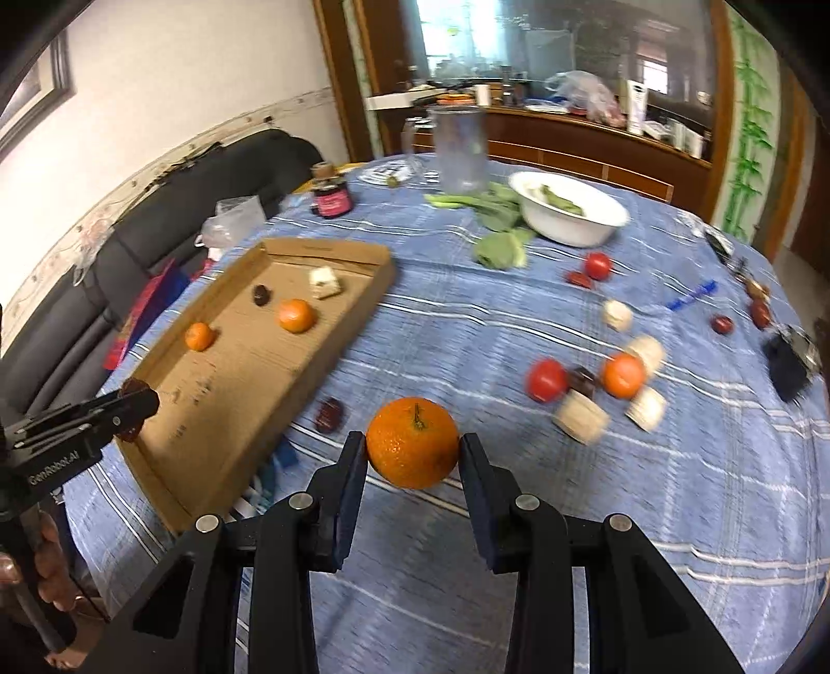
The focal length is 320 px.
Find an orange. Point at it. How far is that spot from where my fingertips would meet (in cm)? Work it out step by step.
Where the fingertips would meet: pixel (412, 445), depth ~ 12.9 cm
Orange: pixel (410, 436), depth ~ 10.4 cm
Forward = object depth - fingertip depth = 10.4 - 12.9 = -2.5 cm
Right of the fingertips ~ -0.1 cm
Down from the fingertips ~ -1.0 cm
Straight-line distance = sqrt(forward**2 + right**2 + down**2) = sqrt((-2.5)**2 + (-0.1)**2 + (-1.0)**2) = 2.7 cm
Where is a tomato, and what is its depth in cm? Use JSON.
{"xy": [545, 384], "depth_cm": 19.9}
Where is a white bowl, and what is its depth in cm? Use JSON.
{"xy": [589, 230], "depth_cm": 29.0}
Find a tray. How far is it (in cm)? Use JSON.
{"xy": [229, 398], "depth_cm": 24.9}
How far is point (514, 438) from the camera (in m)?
0.20
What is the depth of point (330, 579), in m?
0.15
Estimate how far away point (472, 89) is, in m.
0.81
